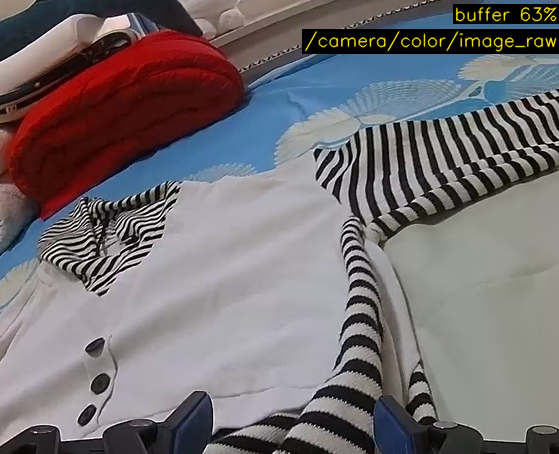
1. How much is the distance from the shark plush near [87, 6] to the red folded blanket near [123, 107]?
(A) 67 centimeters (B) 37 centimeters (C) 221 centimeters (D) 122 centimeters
B
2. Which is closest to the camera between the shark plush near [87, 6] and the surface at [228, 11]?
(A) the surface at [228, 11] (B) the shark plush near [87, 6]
B
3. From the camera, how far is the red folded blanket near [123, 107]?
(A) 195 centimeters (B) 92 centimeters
B
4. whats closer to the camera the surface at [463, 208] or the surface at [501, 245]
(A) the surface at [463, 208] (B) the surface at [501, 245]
B
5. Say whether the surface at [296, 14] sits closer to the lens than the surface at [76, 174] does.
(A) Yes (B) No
B
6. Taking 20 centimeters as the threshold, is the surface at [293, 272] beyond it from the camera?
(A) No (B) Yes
B
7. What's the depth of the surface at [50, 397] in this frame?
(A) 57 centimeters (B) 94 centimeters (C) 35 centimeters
C
